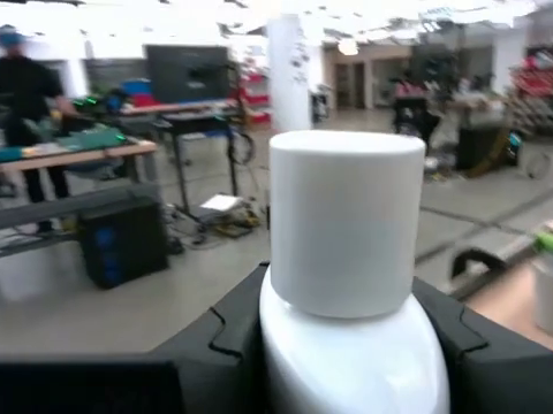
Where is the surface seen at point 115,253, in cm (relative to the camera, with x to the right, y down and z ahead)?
(-100.5, 29.3, 237.6)

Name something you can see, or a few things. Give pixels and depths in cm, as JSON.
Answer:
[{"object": "small white bottle", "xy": [345, 230], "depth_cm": 6.4}, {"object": "rounded shoulder", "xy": [301, 345], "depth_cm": 6.8}]

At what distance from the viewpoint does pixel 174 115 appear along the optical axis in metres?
3.053

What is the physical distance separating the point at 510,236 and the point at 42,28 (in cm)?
500.7

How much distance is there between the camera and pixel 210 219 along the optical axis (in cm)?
324.2

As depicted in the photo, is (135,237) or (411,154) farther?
(135,237)

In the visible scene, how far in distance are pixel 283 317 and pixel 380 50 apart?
244.28 inches

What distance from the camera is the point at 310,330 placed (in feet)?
0.228

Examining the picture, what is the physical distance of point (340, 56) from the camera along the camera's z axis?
19.180ft

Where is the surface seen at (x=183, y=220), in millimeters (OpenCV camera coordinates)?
(-805, 116, 3297)

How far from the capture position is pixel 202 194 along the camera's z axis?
3755 millimetres

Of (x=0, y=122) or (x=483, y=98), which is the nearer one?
(x=0, y=122)

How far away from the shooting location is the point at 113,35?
451.0 centimetres

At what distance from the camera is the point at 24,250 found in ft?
8.038

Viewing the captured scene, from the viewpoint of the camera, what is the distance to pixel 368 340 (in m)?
0.066

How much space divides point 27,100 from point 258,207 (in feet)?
6.176

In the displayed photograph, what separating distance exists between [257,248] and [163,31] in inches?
136.31

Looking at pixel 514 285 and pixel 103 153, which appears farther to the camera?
pixel 103 153
